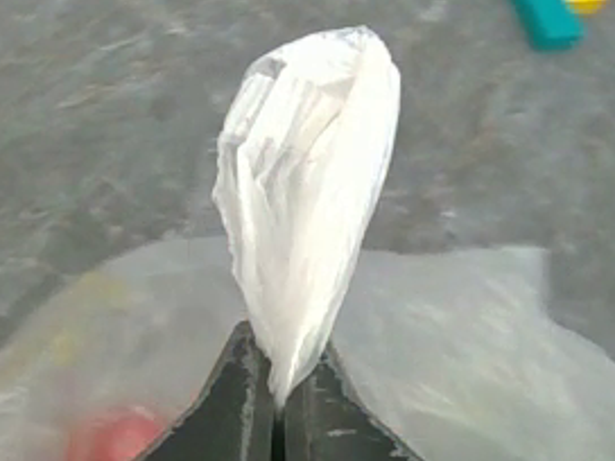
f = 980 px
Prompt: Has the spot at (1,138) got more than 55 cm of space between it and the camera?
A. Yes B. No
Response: B

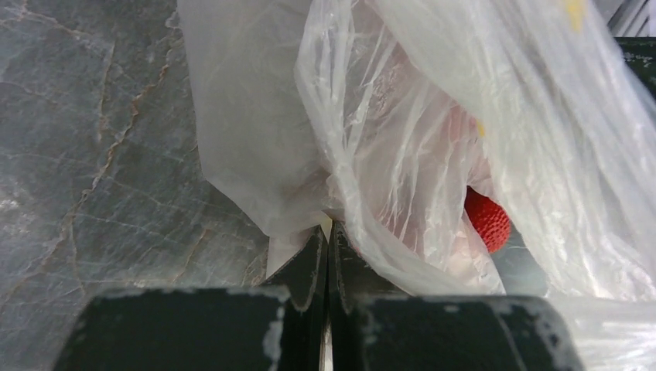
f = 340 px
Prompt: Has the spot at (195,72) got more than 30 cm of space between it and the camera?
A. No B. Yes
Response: A

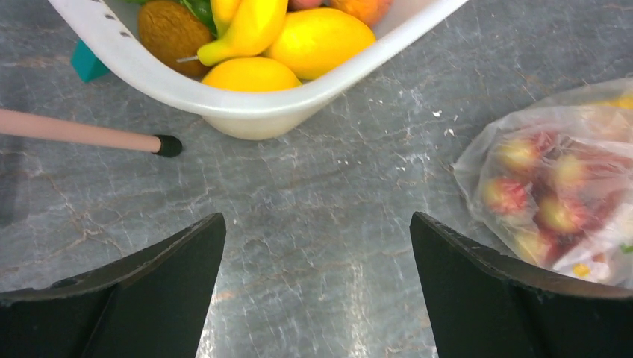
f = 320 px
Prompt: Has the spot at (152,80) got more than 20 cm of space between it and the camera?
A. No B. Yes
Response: A

